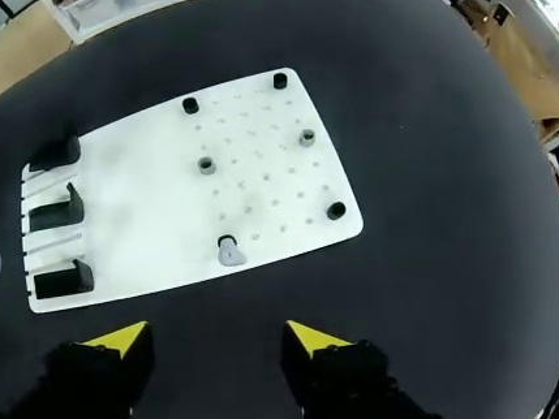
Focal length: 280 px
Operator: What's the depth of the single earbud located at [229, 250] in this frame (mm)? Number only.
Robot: 159
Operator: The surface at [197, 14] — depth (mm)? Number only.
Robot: 260
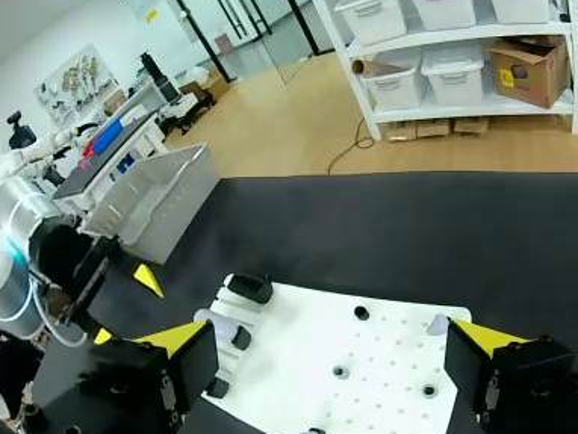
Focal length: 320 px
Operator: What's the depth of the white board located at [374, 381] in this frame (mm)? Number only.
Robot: 237
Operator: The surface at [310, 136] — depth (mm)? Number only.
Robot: 2159
